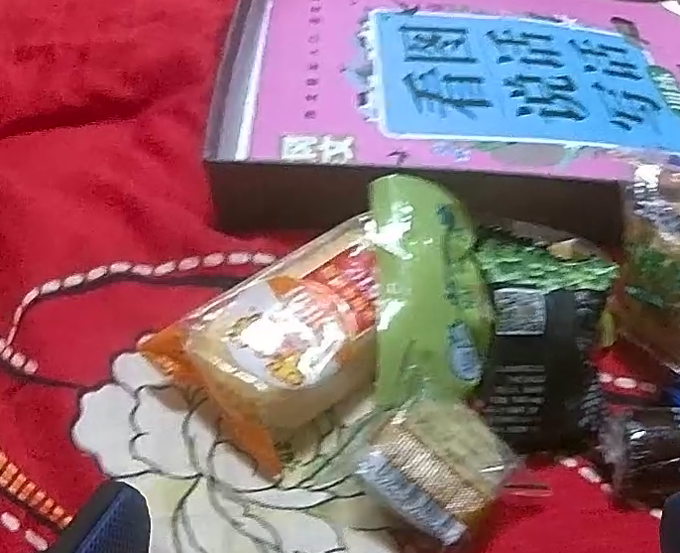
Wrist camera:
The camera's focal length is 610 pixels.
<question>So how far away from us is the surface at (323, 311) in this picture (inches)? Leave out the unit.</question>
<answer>7.2</answer>
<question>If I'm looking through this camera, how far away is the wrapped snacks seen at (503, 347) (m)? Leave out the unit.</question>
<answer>0.172</answer>
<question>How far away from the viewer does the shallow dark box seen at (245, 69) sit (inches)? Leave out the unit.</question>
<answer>11.2</answer>
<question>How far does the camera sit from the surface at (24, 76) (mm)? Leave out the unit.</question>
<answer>286</answer>
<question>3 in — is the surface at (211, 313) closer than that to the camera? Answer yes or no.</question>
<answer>no</answer>
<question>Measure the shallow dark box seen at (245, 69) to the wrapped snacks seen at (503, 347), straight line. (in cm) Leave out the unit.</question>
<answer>18.9</answer>
